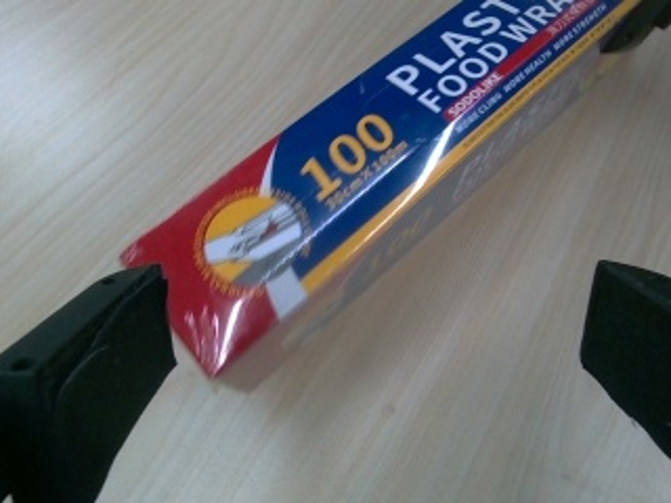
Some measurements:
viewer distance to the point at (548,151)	28cm
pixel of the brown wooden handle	brown wooden handle not found
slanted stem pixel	can't see any slanted stem
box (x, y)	(328,221)
